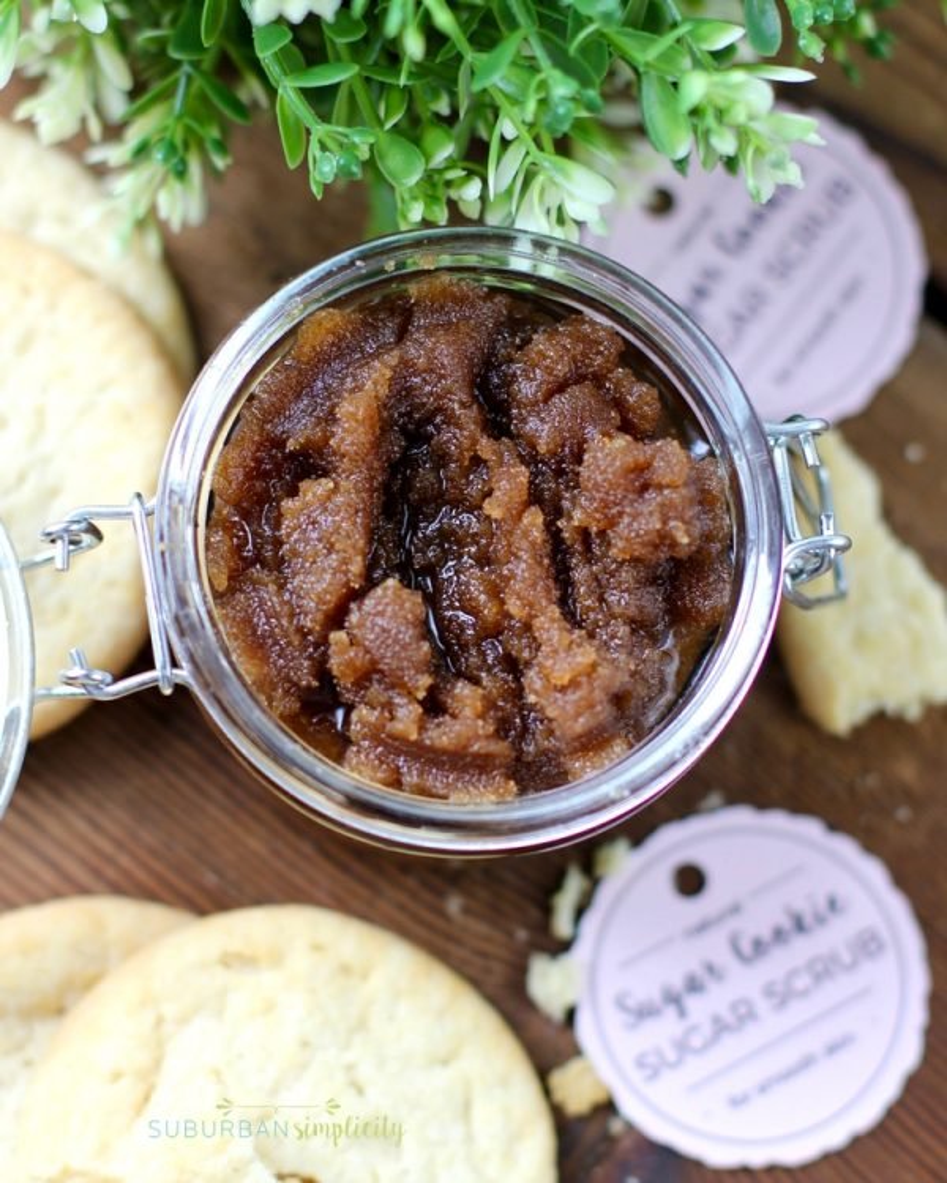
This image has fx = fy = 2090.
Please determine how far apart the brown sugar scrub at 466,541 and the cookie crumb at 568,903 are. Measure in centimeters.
Somewhere around 7.8 cm.
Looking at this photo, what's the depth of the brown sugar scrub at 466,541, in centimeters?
Its depth is about 24.6 cm.
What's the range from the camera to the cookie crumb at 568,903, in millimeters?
Around 303 mm.
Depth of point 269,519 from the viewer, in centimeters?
Roughly 24.9 cm from the viewpoint.
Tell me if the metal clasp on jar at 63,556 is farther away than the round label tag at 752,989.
no
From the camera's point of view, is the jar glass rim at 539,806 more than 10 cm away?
yes
